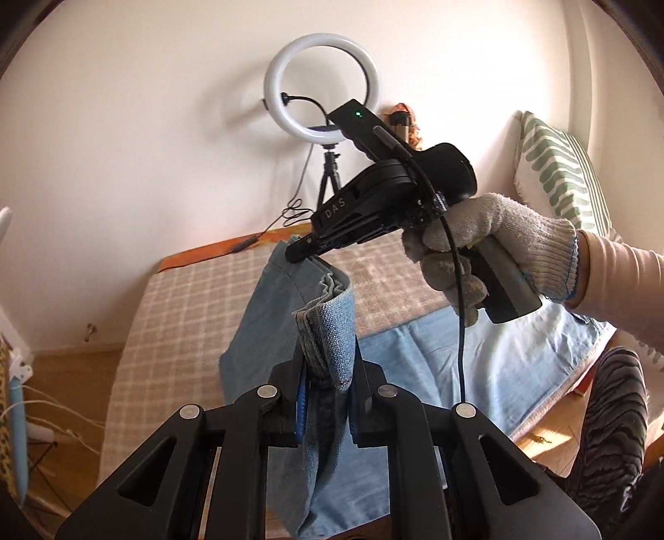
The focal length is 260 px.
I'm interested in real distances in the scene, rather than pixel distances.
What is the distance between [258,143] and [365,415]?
597 millimetres

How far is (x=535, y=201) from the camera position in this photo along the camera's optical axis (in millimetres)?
644

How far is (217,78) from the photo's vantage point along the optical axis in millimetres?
385

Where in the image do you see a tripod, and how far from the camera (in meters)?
(322, 87), 0.472 meters

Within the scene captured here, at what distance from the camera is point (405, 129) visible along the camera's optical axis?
20.81 inches

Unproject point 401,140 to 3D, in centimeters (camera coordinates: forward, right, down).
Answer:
(15.2, 5.1, -9.4)

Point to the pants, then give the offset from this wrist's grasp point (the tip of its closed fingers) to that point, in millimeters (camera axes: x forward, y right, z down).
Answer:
[477, 366], offset (175, 217, 92)

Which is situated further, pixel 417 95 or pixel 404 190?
pixel 417 95

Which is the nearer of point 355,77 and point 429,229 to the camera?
point 429,229

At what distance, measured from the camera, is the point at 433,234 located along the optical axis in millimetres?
154

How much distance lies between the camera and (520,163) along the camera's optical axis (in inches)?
25.86

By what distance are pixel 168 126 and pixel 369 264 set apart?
54.5 cm

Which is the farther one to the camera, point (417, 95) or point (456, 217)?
point (417, 95)

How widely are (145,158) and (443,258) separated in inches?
24.90

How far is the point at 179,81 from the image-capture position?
14.05 inches

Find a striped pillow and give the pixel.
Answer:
(556,166)

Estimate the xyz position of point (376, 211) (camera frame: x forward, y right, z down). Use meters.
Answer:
(0.170, 0.034, -0.046)

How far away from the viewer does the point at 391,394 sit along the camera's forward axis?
74 millimetres

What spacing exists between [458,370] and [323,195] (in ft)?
1.51

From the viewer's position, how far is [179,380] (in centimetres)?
31.2
